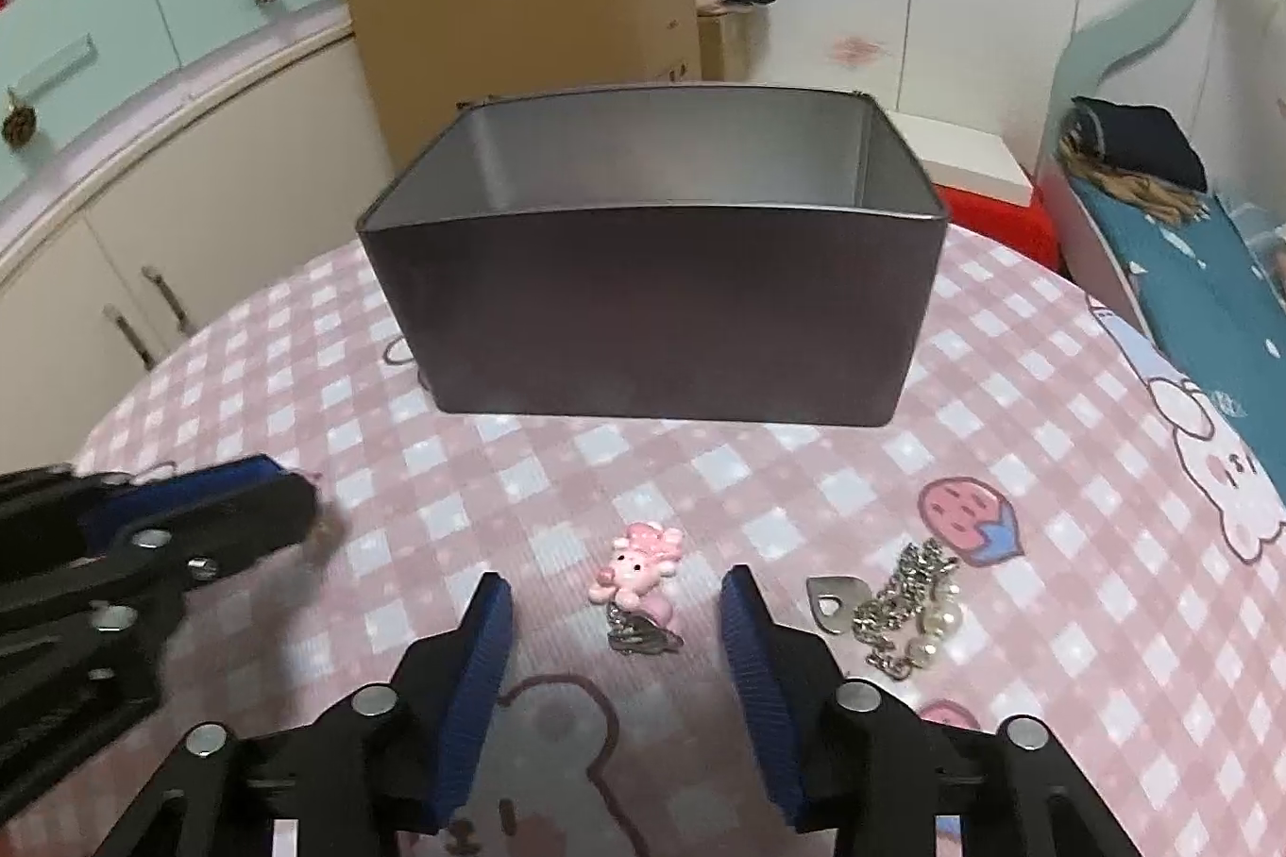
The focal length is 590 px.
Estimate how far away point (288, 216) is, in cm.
71.1
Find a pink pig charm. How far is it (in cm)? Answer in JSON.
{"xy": [650, 552], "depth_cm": 14.0}
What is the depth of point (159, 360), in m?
0.564
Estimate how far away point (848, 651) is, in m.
0.119
